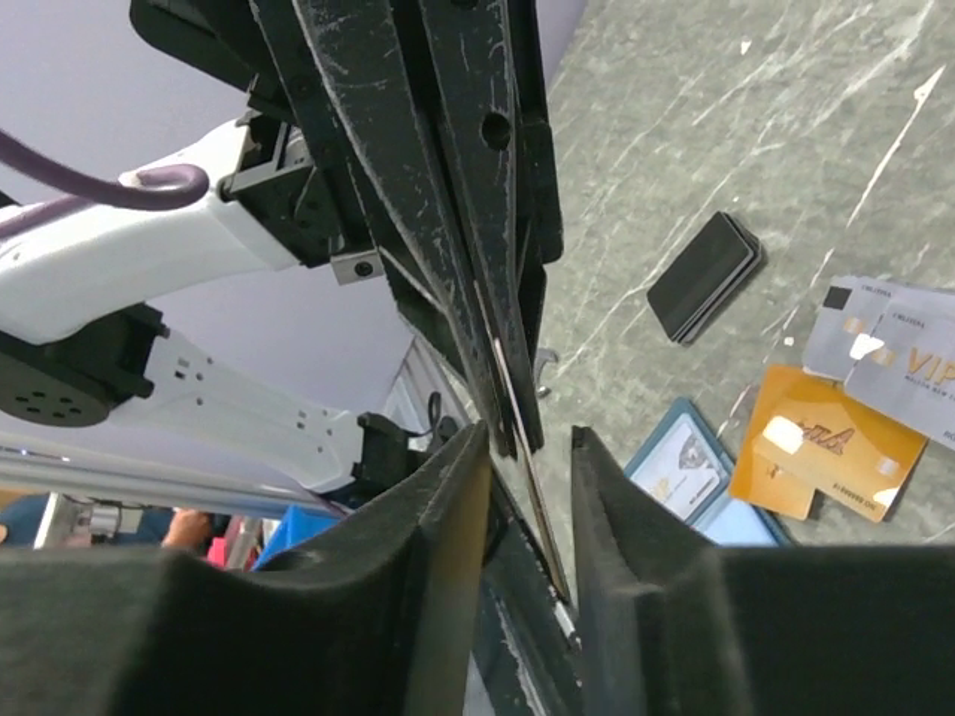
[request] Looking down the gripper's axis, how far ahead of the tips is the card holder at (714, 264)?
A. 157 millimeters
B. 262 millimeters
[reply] B
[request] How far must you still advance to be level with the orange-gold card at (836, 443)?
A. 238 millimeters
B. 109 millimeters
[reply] B
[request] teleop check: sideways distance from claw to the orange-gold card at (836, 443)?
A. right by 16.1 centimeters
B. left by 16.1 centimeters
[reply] A
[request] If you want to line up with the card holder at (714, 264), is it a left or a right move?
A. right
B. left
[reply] A
